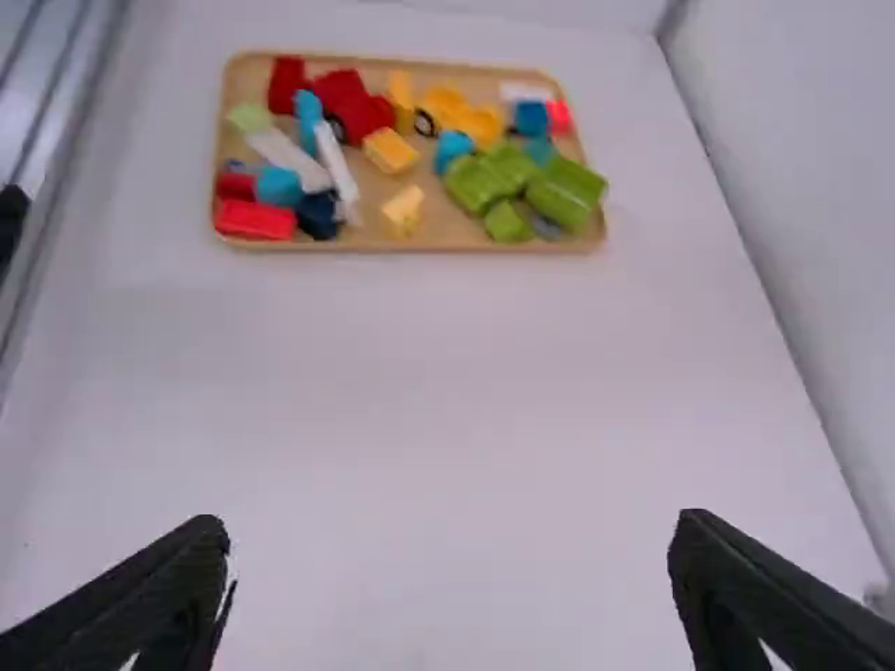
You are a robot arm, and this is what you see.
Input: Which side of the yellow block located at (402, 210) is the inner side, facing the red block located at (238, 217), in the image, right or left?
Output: Left
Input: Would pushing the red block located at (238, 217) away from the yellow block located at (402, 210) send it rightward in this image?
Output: No
